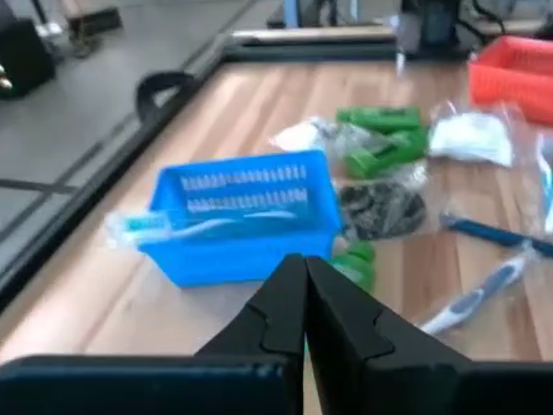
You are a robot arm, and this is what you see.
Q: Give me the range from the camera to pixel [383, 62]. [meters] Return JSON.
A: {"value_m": 0.675}
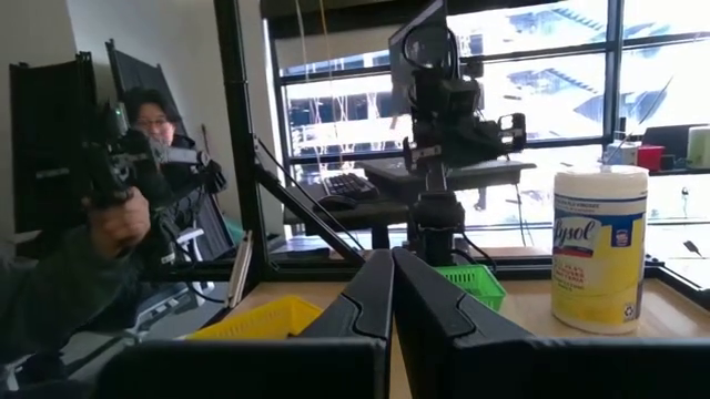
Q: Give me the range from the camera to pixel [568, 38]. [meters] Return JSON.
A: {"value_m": 3.032}
